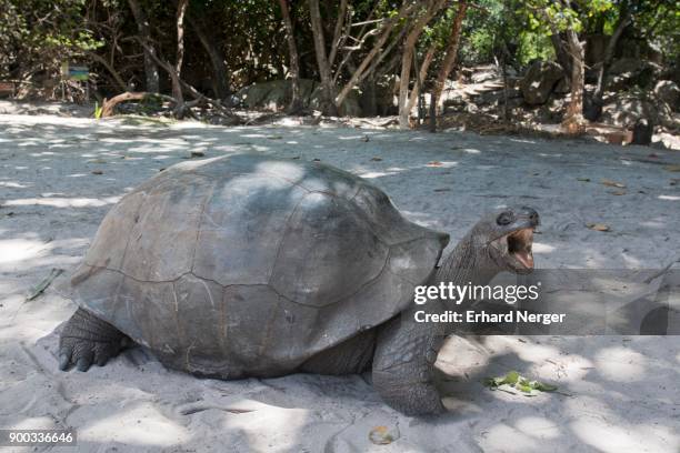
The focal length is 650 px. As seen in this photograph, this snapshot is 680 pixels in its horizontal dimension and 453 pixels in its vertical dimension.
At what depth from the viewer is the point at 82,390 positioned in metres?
2.43

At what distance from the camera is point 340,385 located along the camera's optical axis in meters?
2.55

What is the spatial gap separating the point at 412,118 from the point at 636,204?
30.7 ft

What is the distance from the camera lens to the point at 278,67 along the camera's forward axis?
17.7m

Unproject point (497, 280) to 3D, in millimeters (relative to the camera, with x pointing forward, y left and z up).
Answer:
(3195, -778, -267)

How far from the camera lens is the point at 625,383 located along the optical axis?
255 cm

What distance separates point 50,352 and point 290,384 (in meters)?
1.05

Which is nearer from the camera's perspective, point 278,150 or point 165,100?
point 278,150

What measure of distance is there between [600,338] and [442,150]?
196 inches

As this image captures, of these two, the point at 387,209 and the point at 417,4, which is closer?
the point at 387,209

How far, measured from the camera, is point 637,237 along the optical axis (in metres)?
4.19

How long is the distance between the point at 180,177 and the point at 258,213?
1.56 feet

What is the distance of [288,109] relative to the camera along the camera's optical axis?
1434cm

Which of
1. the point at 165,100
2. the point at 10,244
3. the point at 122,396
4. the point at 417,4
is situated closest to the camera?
the point at 122,396

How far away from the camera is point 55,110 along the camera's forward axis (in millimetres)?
12742

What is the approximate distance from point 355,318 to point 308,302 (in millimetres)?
183

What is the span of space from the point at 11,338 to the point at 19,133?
21.8 ft

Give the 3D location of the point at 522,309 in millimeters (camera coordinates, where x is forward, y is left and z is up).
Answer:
(3227, -913, -414)

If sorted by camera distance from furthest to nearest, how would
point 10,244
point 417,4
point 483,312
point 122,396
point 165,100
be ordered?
point 165,100 → point 417,4 → point 10,244 → point 483,312 → point 122,396

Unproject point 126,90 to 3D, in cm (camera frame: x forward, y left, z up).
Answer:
(1516, 502, 319)

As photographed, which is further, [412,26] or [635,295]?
[412,26]

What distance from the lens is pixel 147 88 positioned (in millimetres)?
15789

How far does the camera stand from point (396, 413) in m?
2.33
